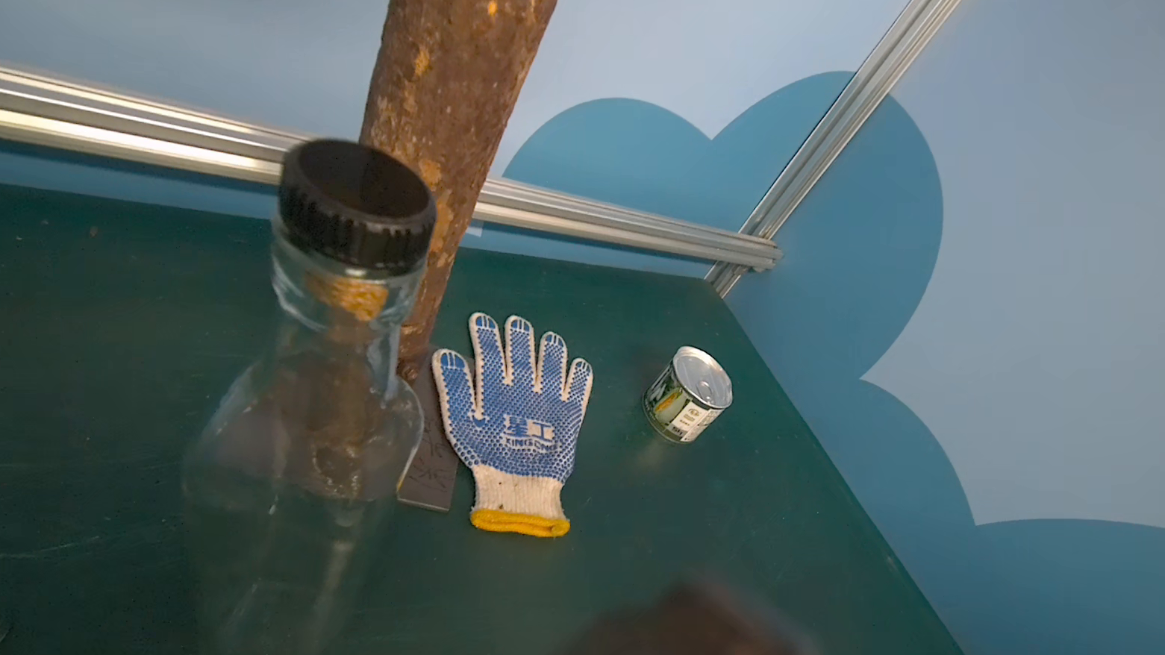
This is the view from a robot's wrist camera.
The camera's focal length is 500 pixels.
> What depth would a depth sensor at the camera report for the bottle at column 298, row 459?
13.0 cm
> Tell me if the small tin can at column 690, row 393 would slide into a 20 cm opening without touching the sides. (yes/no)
Yes
